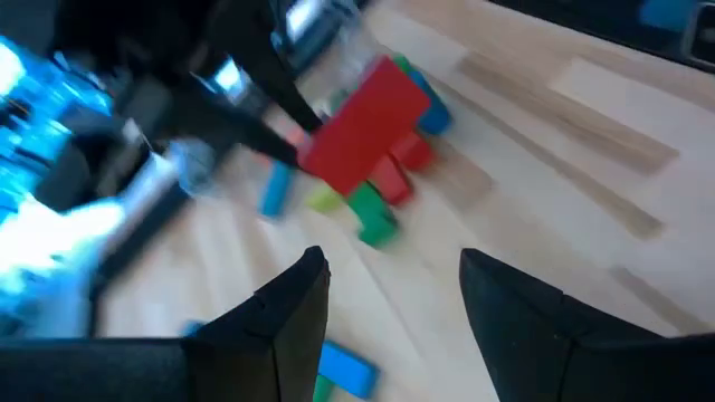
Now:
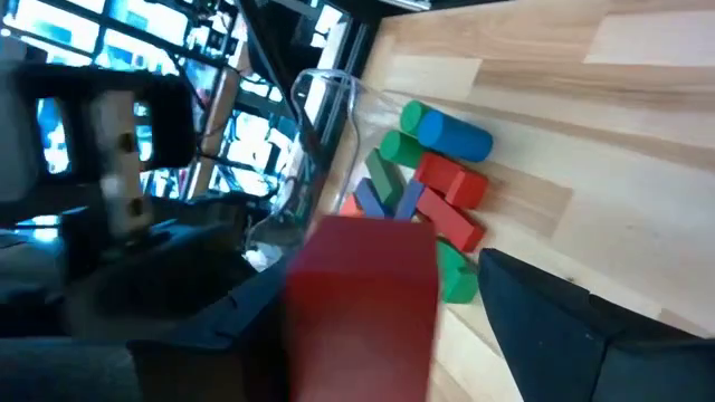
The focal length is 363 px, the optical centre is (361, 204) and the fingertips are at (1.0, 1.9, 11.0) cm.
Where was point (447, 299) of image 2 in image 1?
[359, 237]
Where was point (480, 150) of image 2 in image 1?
[438, 124]
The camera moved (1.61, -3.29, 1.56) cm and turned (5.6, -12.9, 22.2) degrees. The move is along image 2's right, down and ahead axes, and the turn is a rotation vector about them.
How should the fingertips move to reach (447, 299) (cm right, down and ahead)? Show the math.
In image 1: (359, 237)
Lens distortion: small
Corrected for the turn = (359, 237) rotated by (-5.6, 12.9, -22.2) degrees = (461, 256)
Disparity in y = 256 - 299 = -43 px
Pixels from centre = 256 - 204 = 52 px
Depth = (focal length * move down - pixels from centre * move ahead) / disparity = (363 * (-3.29) - 52 * 1.56) / (-43) = (-1194.27 - 81.12) / (-43) = -1275.39 / (-43) = 29.7 cm
Right of the camera = (x - centre x) * depth / focal length = (447 - 361) * 29.7 / 363 = 7.0 cm
Down from the camera = (y - centre y) * depth / focal length = (299 - 204) * 29.7 / 363 = 7.8 cm
Offset = (right, down, depth) - fingertips = (7.0, 7.8, 29.7) - (1.0, 1.9, 11.0) = (6.0, 5.9, 18.7) cm
Is that point where the fingertips would close? no
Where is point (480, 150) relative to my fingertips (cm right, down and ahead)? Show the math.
In image 1: (438, 124)
Lens distortion: small
Corrected for the turn = (438, 124) rotated by (-5.6, 12.9, -22.2) degrees = (492, 116)
Disparity in y = 116 - 150 = -34 px
Pixels from centre = 116 - 204 = -88 px
Depth = (focal length * move down - pixels from centre * move ahead) / disparity = (363 * (-3.29) - (-88) * 1.56) / (-34) = (-1194.27 - (-137.28)) / (-34) = -1056.99 / (-34) = 31.1 cm
Right of the camera = (x - centre x) * depth / focal length = (480 - 361) * 31.1 / 363 = 10.2 cm
Down from the camera = (y - centre y) * depth / focal length = (150 - 204) * 31.1 / 363 = -4.6 cm
Offset = (right, down, depth) - fingertips = (10.2, -4.6, 31.1) - (1.0, 1.9, 11.0) = (9.2, -6.5, 20.1) cm
Is that point where the fingertips would close? no
